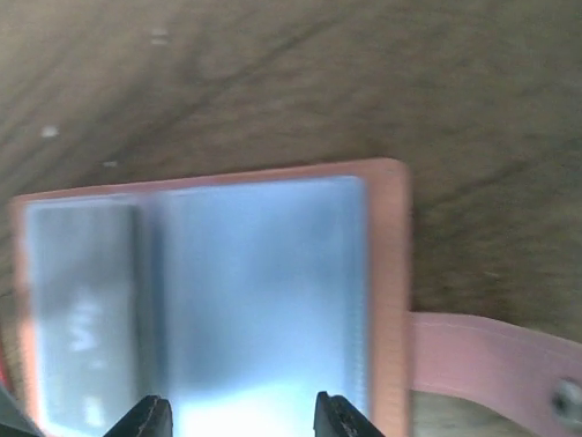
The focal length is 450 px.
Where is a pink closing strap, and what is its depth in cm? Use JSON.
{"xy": [506, 368], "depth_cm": 10.9}
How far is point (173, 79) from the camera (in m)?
0.151
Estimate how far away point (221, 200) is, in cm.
13.9
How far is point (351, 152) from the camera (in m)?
0.126
